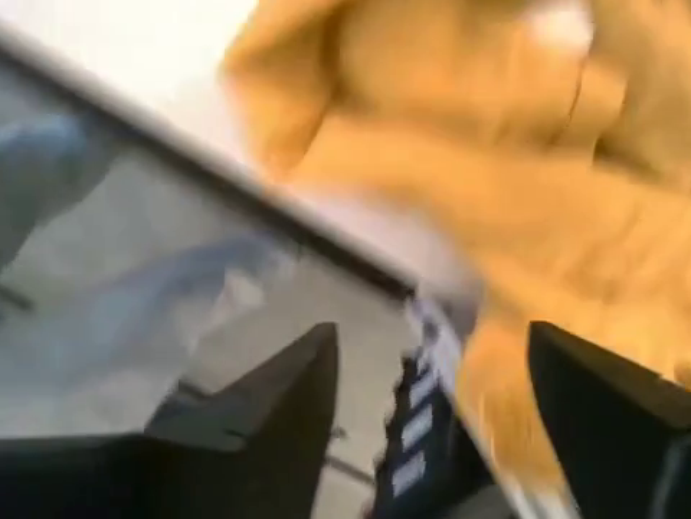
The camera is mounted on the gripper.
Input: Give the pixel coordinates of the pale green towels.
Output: I can't spot any pale green towels.
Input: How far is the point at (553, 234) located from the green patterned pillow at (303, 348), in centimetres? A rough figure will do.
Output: I can't answer that: there isn't a green patterned pillow in the photo.
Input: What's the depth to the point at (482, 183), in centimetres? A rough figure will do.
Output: 16cm
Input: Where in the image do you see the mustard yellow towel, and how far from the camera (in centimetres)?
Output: (602, 216), 16cm
